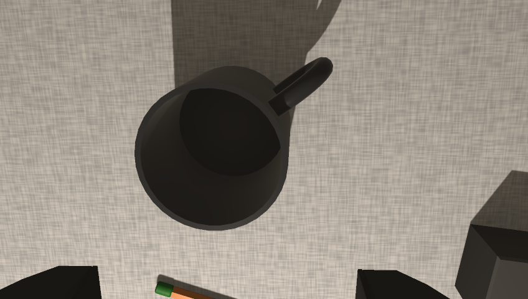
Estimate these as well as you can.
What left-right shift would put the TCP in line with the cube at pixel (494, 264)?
Right: 14.2cm
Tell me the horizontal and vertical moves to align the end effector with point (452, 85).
Right: 12.4cm; up: 1.0cm
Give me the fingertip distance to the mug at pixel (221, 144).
20.0cm
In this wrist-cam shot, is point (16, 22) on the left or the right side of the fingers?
Left
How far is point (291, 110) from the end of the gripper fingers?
20.1cm
